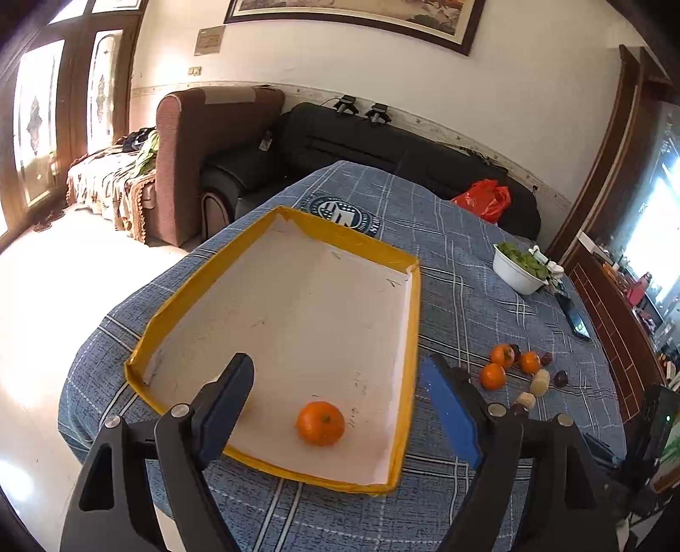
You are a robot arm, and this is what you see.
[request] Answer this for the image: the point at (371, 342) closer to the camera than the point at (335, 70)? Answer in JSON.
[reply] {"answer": true}
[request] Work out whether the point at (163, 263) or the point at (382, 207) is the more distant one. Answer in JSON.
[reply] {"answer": "point at (163, 263)"}
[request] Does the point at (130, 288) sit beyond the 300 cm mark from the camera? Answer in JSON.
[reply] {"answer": false}
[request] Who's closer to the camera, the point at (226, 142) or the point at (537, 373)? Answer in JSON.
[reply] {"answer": "point at (537, 373)"}
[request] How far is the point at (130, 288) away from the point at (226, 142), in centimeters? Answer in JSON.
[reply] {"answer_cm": 95.2}
